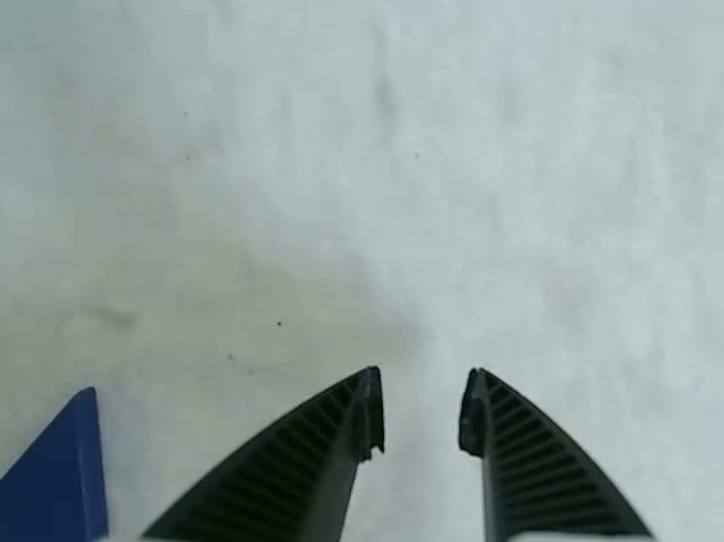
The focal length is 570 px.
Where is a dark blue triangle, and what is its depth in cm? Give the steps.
Location: (50, 481)
Endpoints: (26, 451), (107, 524)
Apparent size = √((107 − 26)² + (524 − 451)²) = 109 px
Actual size ≈ 2.7 cm
Distance from the camera = focal length × actual size / apparent size = 570 × 2.7 / 109 = 14.1 cm
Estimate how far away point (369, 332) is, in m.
0.145
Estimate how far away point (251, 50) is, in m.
0.137
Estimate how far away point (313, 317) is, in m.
0.145
